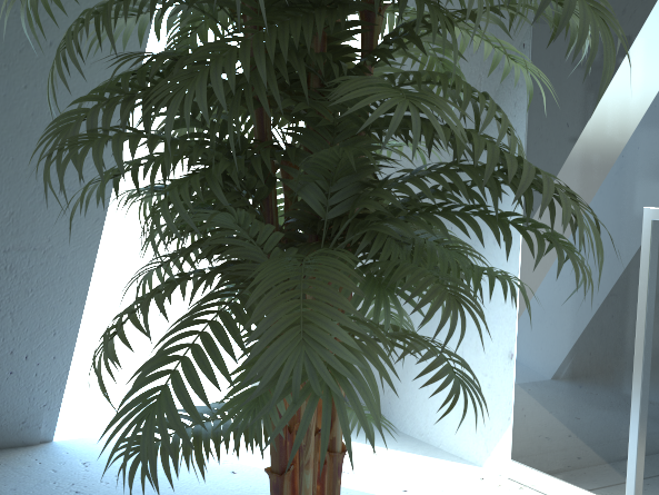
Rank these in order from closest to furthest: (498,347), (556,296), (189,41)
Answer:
(189,41) < (556,296) < (498,347)

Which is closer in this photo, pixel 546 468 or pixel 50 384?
pixel 546 468

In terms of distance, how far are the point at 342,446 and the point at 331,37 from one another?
0.66 m

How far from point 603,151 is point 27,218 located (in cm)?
153

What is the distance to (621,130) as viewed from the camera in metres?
2.55

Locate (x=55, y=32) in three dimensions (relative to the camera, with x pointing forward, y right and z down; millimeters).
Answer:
(2305, -620, -485)

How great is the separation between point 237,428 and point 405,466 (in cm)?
165

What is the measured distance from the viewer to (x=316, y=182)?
57.5 inches

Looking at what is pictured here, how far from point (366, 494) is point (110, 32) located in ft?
5.82

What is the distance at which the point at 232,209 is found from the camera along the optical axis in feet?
4.49

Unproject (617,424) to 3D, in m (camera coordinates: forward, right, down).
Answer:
(2.58, 0.77, 0.47)

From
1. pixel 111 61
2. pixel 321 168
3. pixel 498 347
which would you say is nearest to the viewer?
pixel 321 168

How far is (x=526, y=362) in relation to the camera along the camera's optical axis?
9.48 ft

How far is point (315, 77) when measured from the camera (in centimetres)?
152

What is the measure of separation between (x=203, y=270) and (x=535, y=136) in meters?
1.50

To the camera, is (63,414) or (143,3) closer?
(143,3)

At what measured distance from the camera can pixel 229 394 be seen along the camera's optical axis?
55.1 inches

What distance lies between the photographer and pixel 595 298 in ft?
8.67

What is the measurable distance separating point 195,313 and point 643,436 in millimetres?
1365

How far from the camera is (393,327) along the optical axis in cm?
163

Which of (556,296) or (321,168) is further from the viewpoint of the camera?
(556,296)

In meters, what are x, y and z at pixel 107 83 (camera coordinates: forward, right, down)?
(1.44, -0.32, -0.23)

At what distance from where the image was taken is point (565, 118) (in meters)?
2.73
